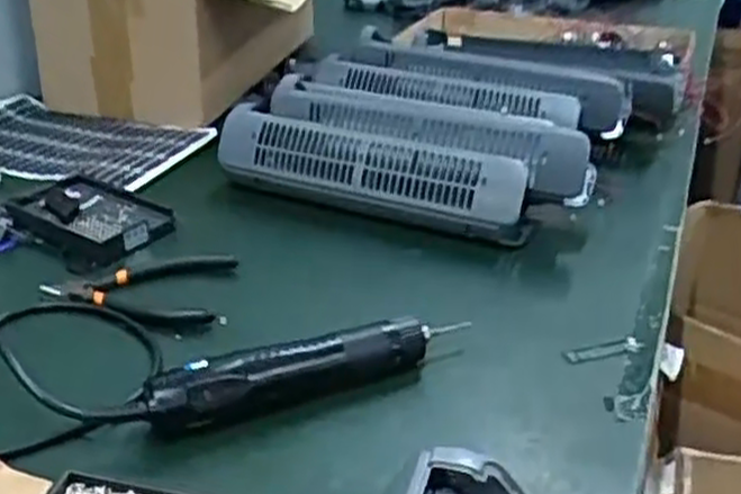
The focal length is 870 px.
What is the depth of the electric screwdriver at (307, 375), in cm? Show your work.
Opposite edges: (146, 400), (469, 327)
Real size across the line of sight ≈ 22.7 cm
Apparent size = √((469 - 146)² + (400 - 327)²) = 331 px
Distance = focal length · real size / apparent size = 870 · 22.7 / 331 = 59.7 cm
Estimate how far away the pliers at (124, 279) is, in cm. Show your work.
Opposite edges: (46, 295), (239, 263)
Real size across the line of sight ≈ 16.6 cm
Apparent size = √((239 - 46)² + (295 - 263)²) = 196 px
Distance = focal length · real size / apparent size = 870 · 16.6 / 196 = 73.7 cm
